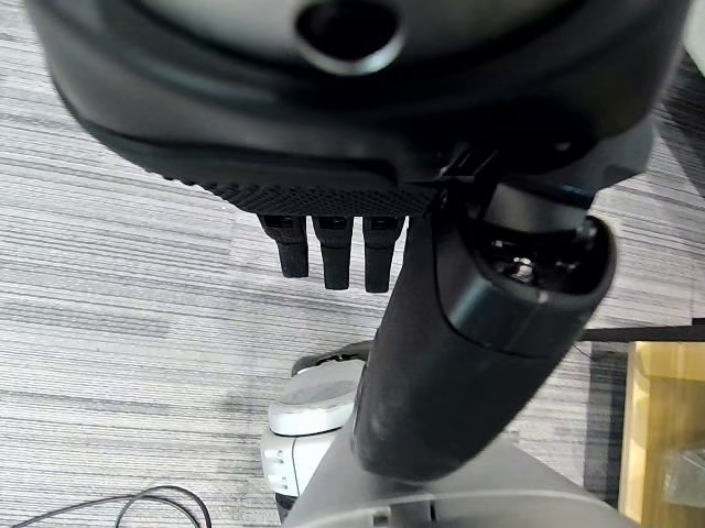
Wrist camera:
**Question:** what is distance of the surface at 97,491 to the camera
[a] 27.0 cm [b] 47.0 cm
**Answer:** b

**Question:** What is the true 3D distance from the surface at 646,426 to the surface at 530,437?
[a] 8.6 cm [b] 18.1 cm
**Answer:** b

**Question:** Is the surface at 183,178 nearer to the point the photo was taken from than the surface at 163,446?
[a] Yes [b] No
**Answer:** a

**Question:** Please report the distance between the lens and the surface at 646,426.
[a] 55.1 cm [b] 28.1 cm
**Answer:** a

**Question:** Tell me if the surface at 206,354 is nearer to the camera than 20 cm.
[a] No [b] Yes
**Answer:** a

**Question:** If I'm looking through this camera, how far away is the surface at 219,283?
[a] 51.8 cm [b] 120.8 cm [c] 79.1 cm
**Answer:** a

